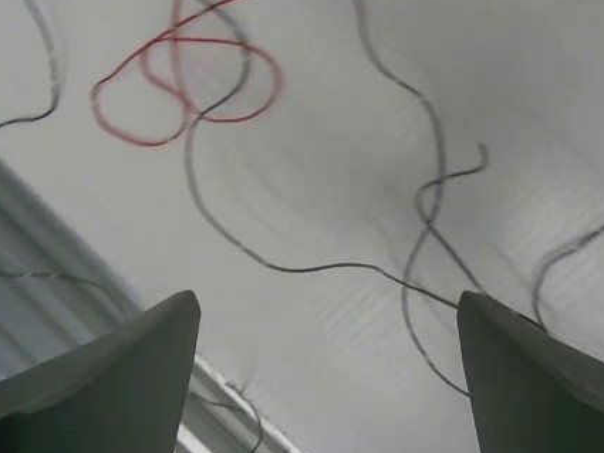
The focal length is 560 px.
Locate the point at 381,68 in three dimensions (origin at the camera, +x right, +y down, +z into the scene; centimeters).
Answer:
(3.5, -6.9, 24.6)

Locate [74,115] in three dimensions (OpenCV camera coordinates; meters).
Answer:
(-0.116, -0.056, 0.290)

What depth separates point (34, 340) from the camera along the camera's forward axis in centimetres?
32.0

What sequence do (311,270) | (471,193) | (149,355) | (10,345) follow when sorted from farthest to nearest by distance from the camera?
(10,345), (311,270), (471,193), (149,355)

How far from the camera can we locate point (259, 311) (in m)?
0.282

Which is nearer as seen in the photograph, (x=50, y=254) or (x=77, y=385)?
(x=77, y=385)

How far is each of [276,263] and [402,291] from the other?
2.49 inches

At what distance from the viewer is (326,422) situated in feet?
0.927

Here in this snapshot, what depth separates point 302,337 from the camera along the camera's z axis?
0.278 meters

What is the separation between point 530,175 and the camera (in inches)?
9.33

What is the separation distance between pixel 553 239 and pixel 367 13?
0.128 meters

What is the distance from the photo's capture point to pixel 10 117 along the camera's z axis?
30.0cm

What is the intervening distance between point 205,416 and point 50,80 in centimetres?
19.4

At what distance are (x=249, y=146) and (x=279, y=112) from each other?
0.072 ft

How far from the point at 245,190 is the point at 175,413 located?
0.153 meters

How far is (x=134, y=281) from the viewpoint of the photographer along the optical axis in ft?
0.976

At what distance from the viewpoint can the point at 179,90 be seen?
0.894ft

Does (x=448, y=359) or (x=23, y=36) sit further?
(x=23, y=36)

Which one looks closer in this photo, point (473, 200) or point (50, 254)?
point (473, 200)

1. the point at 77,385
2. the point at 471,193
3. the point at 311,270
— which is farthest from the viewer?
the point at 311,270

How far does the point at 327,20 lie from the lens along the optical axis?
0.249m

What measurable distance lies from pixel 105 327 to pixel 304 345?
113 mm

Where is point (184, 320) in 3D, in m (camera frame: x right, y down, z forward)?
(-0.030, 0.024, 0.142)
